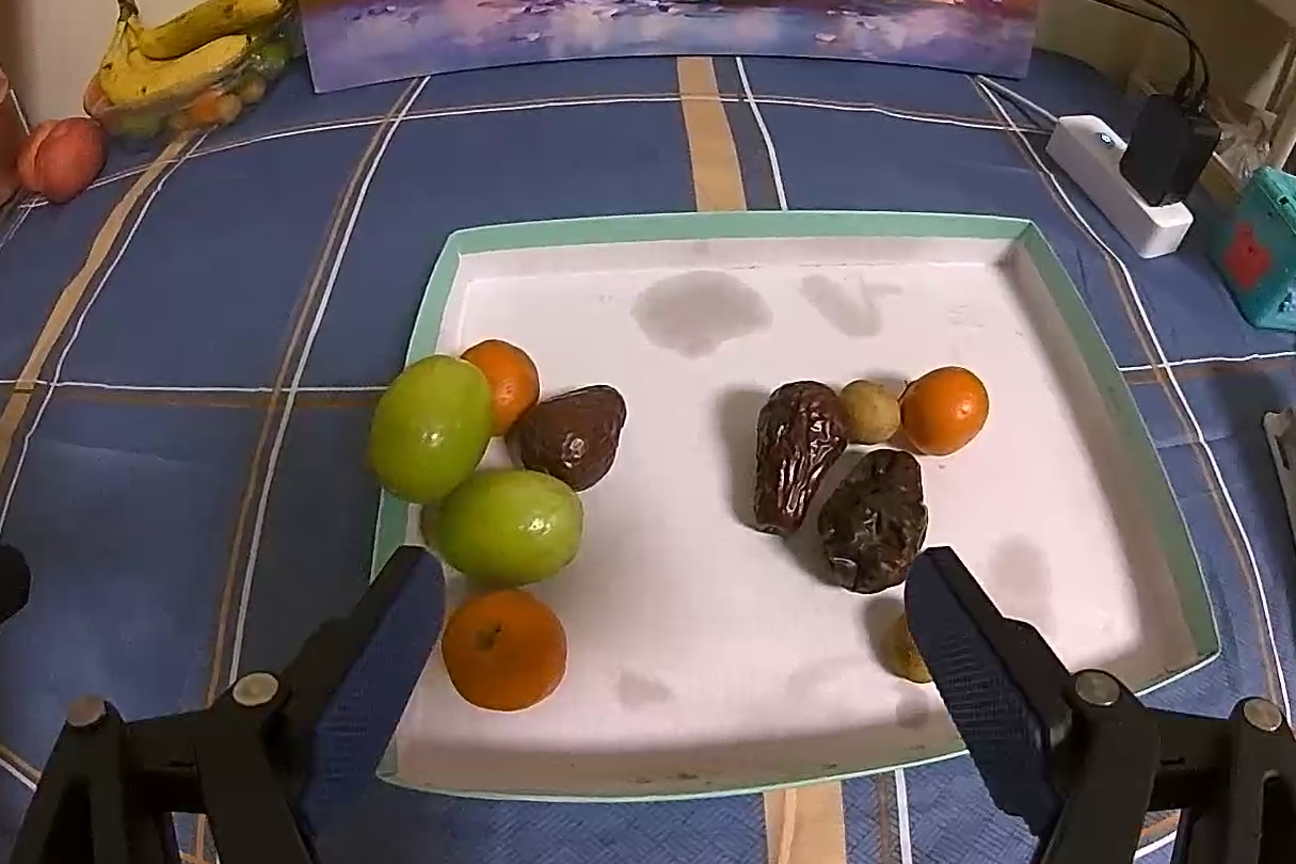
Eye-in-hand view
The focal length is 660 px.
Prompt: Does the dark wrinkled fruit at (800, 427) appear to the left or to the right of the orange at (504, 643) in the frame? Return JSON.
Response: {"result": "right"}

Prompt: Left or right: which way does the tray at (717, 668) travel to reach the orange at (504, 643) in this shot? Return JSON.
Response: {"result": "left"}

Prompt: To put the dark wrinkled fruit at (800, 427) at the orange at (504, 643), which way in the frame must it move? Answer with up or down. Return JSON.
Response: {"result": "down"}

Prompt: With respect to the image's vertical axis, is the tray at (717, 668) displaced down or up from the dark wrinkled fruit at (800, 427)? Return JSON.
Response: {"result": "down"}

